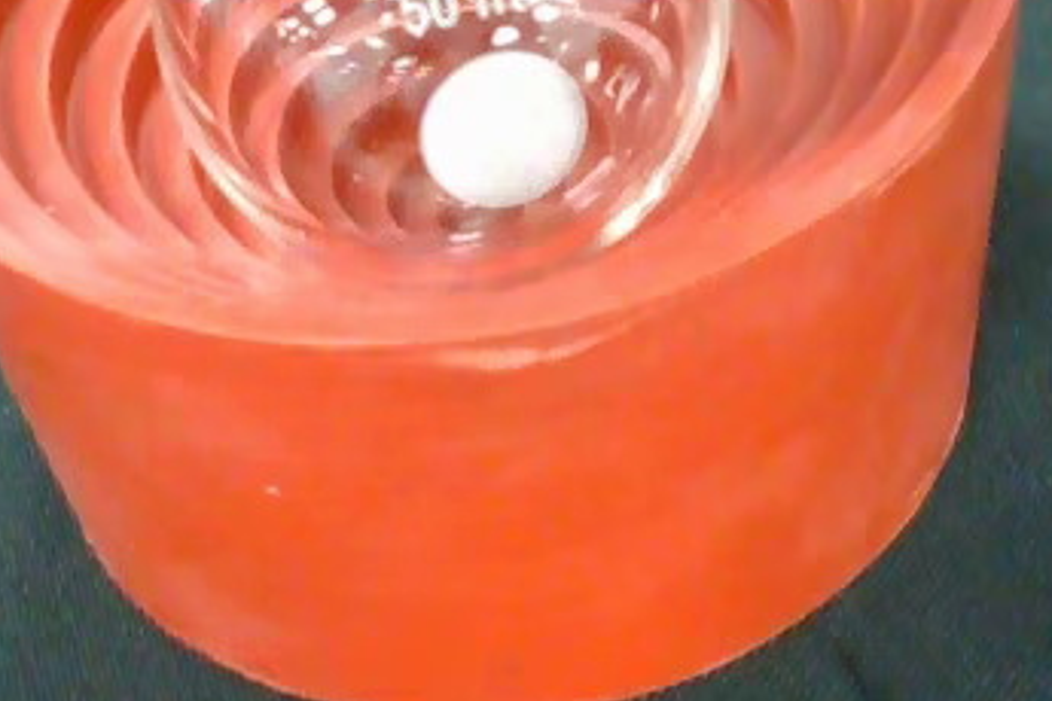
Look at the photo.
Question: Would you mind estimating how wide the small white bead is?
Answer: About 0.5 inches, judging by the image.

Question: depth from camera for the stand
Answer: Its depth is about 5.5 inches.

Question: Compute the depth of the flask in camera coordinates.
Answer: Somewhere near 5.6 inches.

